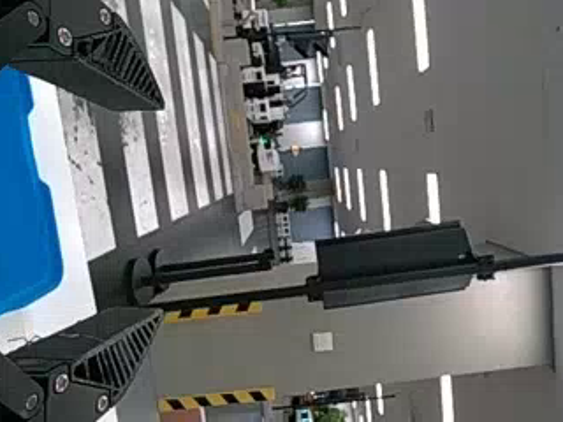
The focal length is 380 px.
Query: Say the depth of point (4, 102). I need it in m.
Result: Roughly 0.41 metres from the viewpoint.
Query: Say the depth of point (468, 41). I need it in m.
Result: Roughly 3.18 metres from the viewpoint.
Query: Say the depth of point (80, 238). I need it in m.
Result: Roughly 0.62 metres from the viewpoint.
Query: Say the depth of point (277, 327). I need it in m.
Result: Roughly 2.52 metres from the viewpoint.
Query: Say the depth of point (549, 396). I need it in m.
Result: Roughly 2.55 metres from the viewpoint.
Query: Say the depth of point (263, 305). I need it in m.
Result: Roughly 2.50 metres from the viewpoint.
